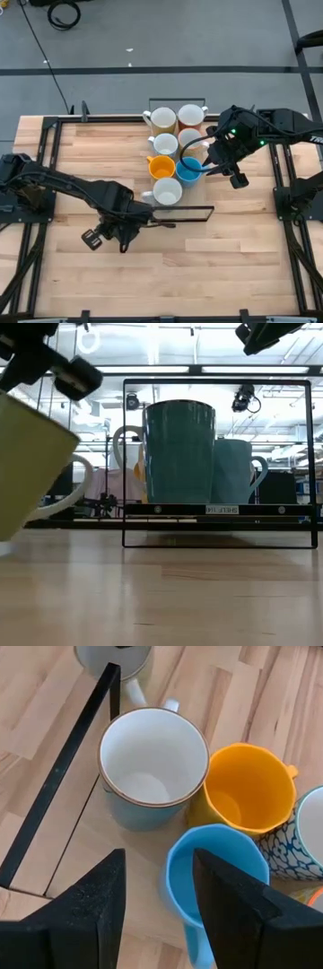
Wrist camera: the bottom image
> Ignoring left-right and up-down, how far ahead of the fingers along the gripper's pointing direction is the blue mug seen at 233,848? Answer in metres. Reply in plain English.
Along the gripper's pointing direction, the blue mug seen at 233,848 lies ahead of the fingertips by 0.146 metres.
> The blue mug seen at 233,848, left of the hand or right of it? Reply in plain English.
In this image, the blue mug seen at 233,848 sits on the gripper's right.
